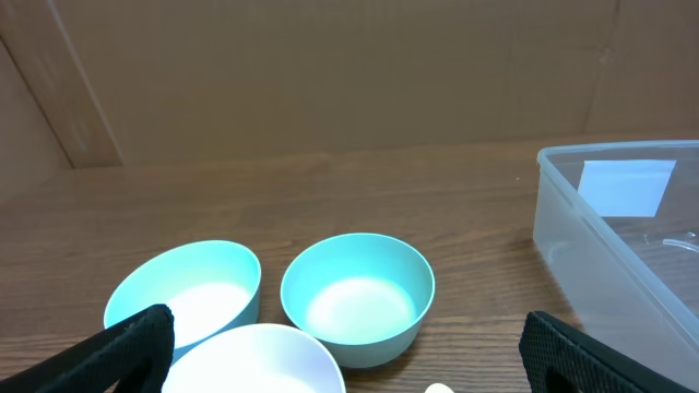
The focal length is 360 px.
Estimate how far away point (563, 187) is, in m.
0.278
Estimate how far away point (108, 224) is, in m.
0.468
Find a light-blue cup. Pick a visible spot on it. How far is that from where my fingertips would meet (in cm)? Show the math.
Where the fingertips would meet: at (347, 323), depth: about 9.5 cm
Light-blue cup: at (357, 283), depth: about 33.2 cm
Ahead = object depth - fingertip depth = 33.2 - 9.5 = 23.7 cm
Right of the fingertips: about 0.7 cm
Down from the fingertips: about 4.6 cm
Straight-line distance = sqrt(ahead^2 + right^2 + down^2) = sqrt(23.7^2 + 0.7^2 + 4.6^2) = 24.2 cm
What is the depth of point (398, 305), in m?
0.310
